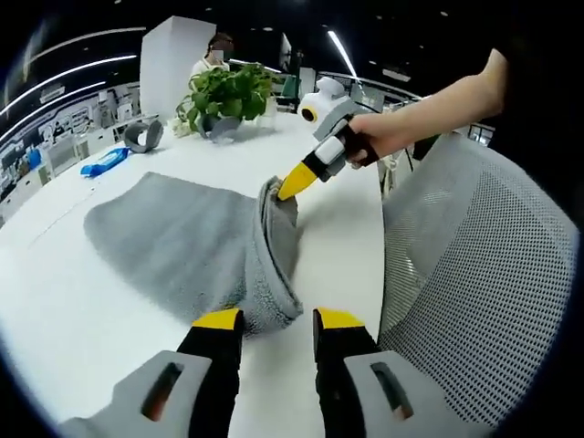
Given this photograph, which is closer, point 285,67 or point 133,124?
point 133,124

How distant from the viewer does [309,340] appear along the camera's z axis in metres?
0.132

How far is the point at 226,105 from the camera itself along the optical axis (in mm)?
546

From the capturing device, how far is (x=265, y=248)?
159 millimetres

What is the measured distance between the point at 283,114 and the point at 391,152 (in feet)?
4.741

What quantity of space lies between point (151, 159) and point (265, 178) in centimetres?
36.4

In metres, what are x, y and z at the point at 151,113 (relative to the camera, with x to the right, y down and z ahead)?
(-2.362, -1.918, 2.397)

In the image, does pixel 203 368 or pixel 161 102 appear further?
pixel 161 102

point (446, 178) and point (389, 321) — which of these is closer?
point (389, 321)

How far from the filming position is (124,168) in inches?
15.01

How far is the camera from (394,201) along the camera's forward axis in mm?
313

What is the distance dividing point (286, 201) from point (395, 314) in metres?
0.174

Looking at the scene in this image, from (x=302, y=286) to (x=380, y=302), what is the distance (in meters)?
0.081

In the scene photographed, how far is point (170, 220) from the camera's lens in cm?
21.6

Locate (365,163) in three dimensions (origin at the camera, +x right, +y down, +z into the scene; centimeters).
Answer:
(12.1, -8.9, 26.7)

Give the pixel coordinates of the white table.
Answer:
(55, 319)

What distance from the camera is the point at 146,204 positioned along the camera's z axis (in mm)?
234

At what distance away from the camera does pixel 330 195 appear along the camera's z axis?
329mm
